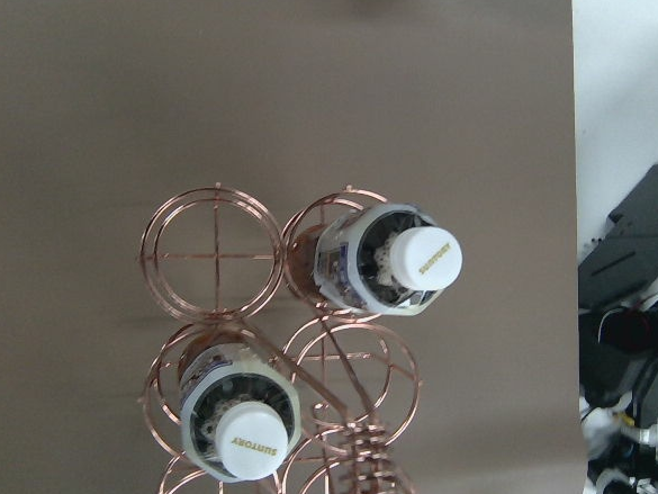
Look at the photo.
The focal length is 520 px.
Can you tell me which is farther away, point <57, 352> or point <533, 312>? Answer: Point <533, 312>.
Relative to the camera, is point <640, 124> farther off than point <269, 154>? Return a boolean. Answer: True
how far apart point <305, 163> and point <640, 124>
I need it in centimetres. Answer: Approximately 54.0 centimeters.
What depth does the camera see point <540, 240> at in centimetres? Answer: Approximately 57.1 centimeters.
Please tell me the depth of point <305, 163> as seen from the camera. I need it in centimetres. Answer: Approximately 52.2 centimeters.
